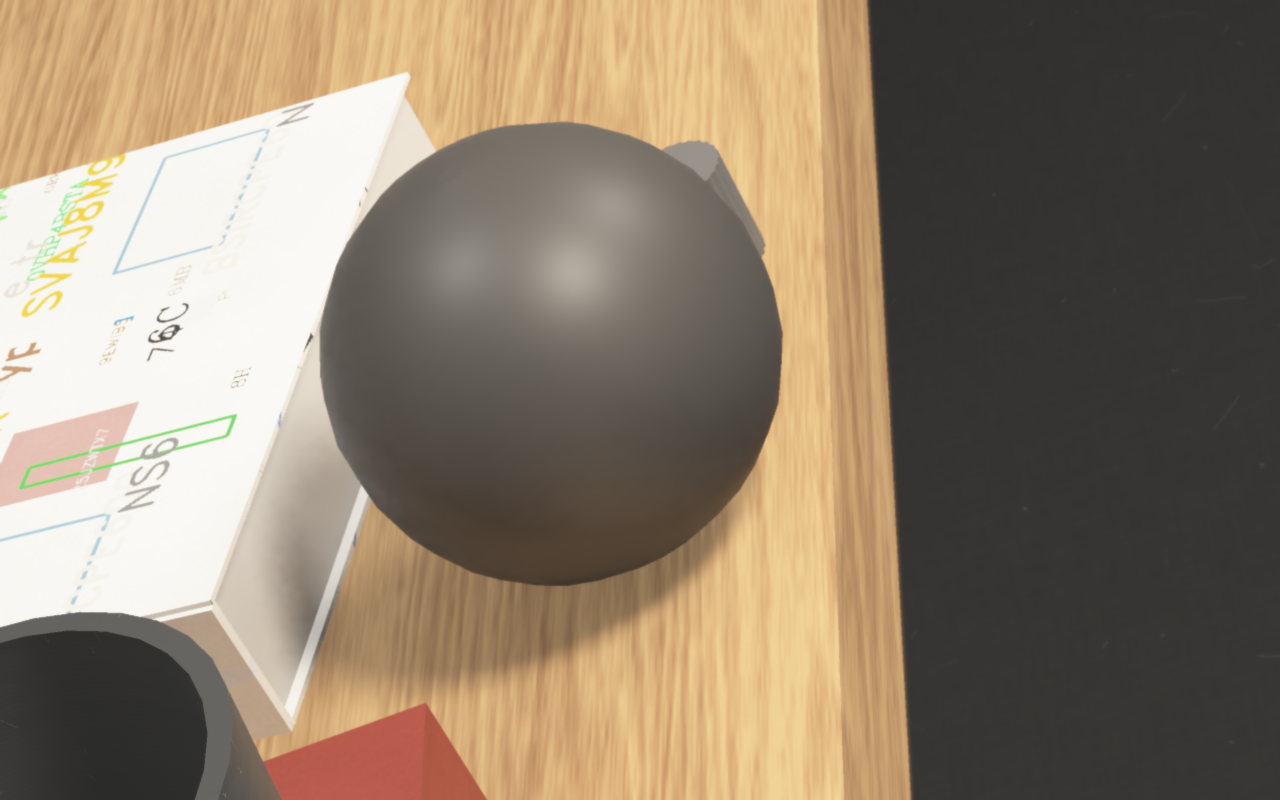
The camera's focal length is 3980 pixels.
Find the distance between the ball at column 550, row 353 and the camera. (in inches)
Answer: 21.3 inches
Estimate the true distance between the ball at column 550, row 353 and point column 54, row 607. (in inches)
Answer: 3.9 inches
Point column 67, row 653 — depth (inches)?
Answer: 17.6 inches
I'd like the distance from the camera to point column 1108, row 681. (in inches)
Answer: 75.9 inches
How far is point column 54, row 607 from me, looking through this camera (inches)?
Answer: 23.3 inches
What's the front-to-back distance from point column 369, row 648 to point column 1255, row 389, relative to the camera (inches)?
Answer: 57.4 inches
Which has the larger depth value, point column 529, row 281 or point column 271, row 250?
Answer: point column 271, row 250
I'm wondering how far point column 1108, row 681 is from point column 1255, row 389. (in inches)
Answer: 8.3 inches
